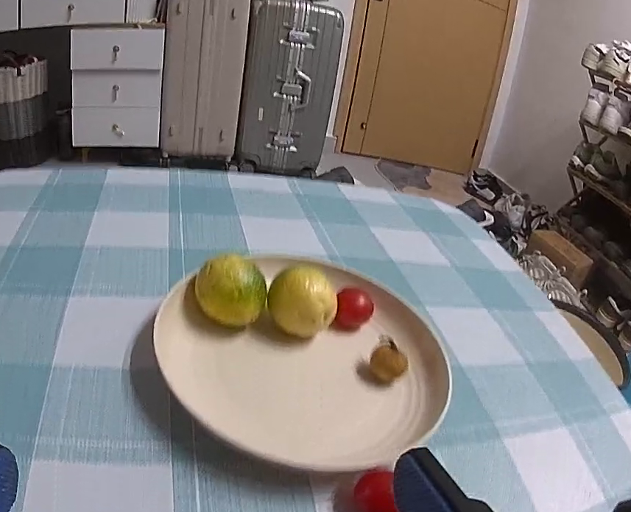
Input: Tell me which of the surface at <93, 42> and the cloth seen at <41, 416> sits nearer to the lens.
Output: The cloth seen at <41, 416>.
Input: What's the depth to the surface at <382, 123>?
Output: Approximately 251.7 cm.
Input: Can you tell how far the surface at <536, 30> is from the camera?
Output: Approximately 221.5 cm.
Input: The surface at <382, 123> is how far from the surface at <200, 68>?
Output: Approximately 115.9 cm.
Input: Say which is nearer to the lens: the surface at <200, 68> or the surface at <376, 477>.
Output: The surface at <376, 477>.
